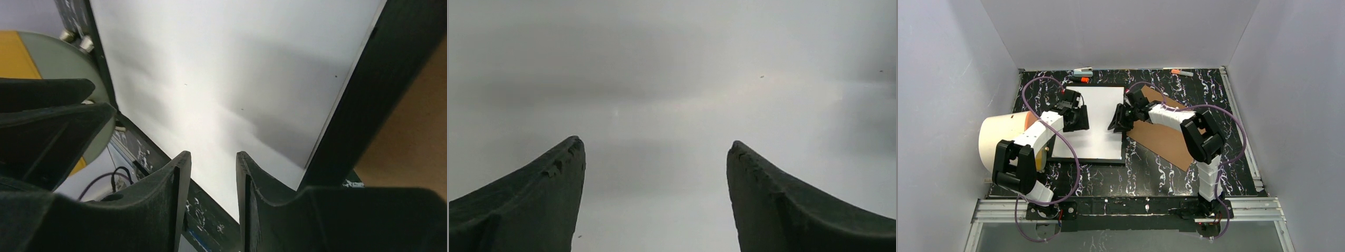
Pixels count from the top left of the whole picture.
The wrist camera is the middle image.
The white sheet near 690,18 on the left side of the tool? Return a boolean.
False

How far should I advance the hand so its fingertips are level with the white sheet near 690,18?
6.8 cm.

